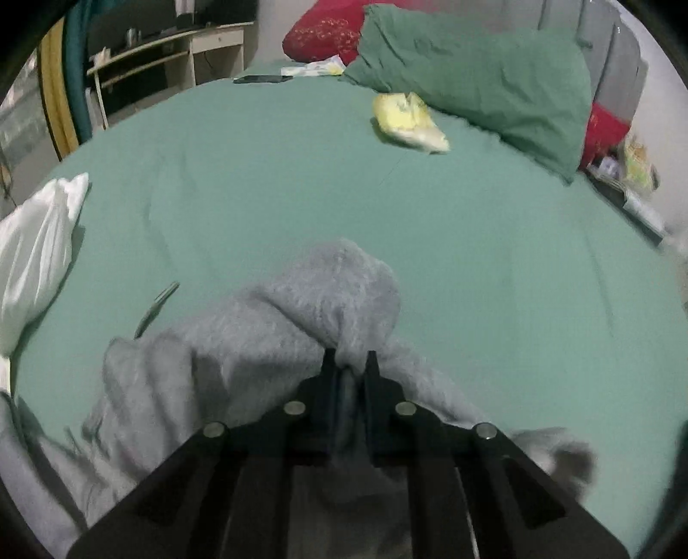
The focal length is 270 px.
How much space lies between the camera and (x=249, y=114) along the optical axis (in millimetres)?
345

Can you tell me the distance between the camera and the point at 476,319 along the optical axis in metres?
0.159

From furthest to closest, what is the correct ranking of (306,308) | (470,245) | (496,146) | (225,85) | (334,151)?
(225,85) → (496,146) → (334,151) → (470,245) → (306,308)

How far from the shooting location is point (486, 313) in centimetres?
16.2

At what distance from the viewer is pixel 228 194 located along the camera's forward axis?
21.0 centimetres

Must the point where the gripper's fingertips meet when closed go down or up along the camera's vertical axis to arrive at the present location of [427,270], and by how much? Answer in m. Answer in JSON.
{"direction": "up", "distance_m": 0.048}

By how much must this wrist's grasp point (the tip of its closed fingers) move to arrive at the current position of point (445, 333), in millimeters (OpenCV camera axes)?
(59, -7, 22)

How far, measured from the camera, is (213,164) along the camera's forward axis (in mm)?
242

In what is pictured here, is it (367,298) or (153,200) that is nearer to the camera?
(367,298)

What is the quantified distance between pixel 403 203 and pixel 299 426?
0.665 ft

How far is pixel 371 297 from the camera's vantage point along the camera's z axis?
0.135m

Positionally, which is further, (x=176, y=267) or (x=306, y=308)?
(x=176, y=267)

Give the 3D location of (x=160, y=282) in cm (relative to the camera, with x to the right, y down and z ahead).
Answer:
(-13.2, -0.2, 15.1)

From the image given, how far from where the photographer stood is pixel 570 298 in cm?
18.1

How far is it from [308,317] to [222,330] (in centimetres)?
4.6

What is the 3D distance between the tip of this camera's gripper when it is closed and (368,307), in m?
0.027

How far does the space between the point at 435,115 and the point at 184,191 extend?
474mm

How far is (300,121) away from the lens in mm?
328

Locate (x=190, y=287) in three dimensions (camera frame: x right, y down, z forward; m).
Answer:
(-0.104, 0.001, 0.151)

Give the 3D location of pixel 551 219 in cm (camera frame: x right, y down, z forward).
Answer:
(26.7, -8.7, 25.7)

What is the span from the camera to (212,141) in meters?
0.280

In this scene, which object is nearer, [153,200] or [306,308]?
[306,308]

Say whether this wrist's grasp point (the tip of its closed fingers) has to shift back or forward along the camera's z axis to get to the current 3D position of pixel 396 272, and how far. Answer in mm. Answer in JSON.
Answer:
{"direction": "forward", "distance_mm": 46}

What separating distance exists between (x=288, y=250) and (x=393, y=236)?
0.260 ft

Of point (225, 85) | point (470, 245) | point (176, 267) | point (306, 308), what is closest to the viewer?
point (306, 308)

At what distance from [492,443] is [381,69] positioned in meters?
0.700

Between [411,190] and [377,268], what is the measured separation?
0.431 feet
